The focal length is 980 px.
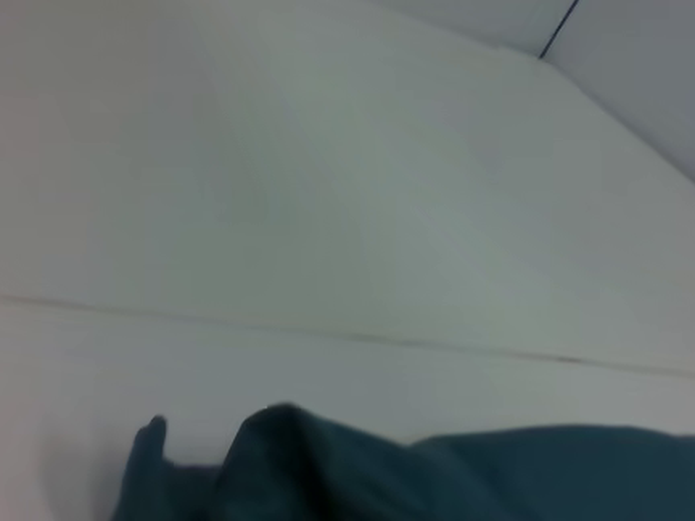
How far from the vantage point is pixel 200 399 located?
0.349 metres

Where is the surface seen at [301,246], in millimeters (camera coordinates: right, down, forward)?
(-23, -7, 491)

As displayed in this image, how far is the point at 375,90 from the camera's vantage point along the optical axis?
781 millimetres

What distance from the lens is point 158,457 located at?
298mm

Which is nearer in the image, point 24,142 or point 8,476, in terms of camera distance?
point 8,476

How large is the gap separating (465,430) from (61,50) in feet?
1.035

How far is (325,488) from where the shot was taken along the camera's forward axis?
0.288 m

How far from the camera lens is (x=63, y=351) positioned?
13.20 inches

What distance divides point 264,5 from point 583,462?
52.6cm

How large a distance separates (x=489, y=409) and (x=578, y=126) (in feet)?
2.016

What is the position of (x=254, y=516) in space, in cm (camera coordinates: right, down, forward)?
(-2.6, 7.3, 27.8)

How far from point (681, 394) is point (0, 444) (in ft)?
1.307

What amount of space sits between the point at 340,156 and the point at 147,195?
0.189 m

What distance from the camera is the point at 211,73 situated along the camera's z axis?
63.7 centimetres

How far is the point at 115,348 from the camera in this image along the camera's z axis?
1.150 ft

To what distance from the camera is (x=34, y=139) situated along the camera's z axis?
1.484 feet

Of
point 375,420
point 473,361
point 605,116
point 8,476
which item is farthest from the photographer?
point 605,116

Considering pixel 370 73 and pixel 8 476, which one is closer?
pixel 8 476

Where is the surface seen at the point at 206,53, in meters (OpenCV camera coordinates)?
(-0.096, -0.141, 0.667)

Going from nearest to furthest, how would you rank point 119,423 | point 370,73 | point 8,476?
point 8,476, point 119,423, point 370,73

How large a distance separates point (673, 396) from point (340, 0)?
0.569 m

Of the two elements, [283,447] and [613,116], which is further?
[613,116]

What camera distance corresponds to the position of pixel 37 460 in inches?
11.33
